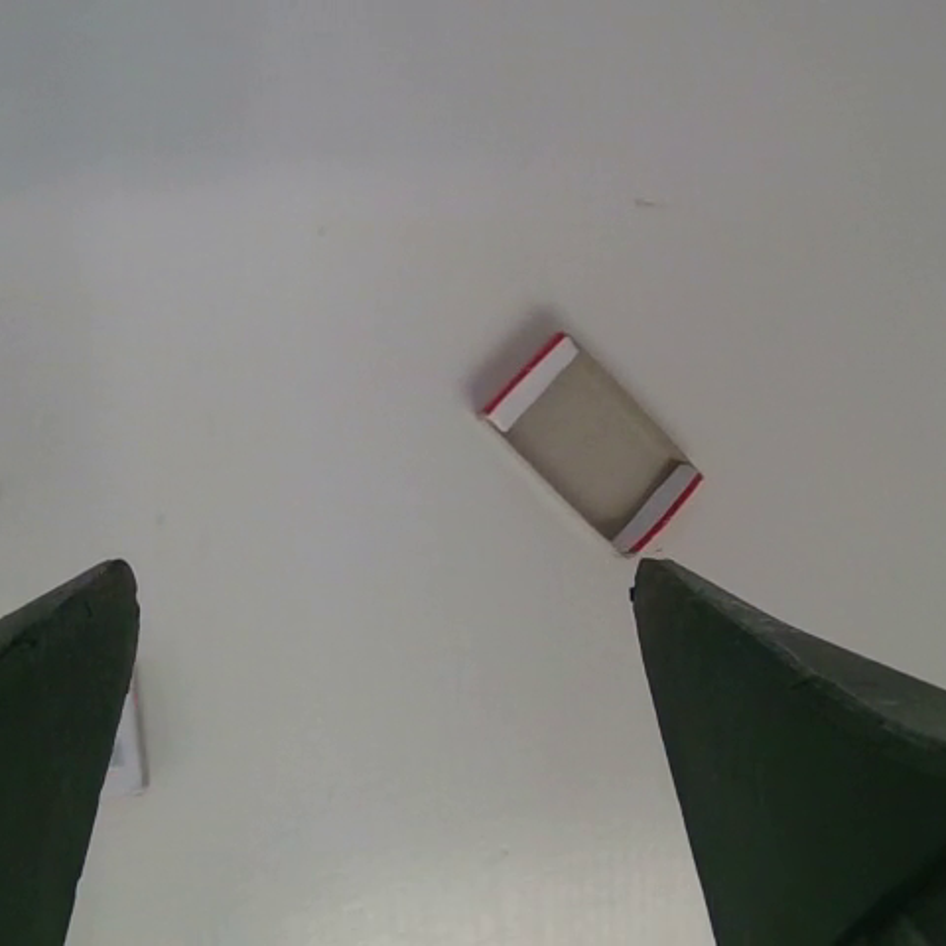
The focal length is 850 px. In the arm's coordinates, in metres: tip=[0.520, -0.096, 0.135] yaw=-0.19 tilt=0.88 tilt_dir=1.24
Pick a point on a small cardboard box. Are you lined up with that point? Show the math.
Small cardboard box: pixel (578, 428)
Going straight down, the gripper lands at: (329, 530)
Offset right in the picture: about 0.078 m
Offset up in the picture: about 0.031 m
Picture right, in the arm's axes = (cos(yaw), sin(yaw)) = (cos(-0.19), sin(-0.19)) = (0.982, -0.189)
Picture up, in the arm's axes = (-sin(yaw), cos(yaw)) = (0.189, 0.982)
Move = offset right * picture right + offset up * picture up = 0.078 * (0.982, -0.189) + 0.031 * (0.189, 0.982) = (0.082, 0.016) m
New position = tip + move = (0.520, -0.096) + (0.082, 0.016) = (0.602, -0.080) m
Distance to move = sqrt(0.082^2 + 0.016^2) = 0.084 m
Lined up (within 0.02 m)? 0.084 >= 0.02, so no
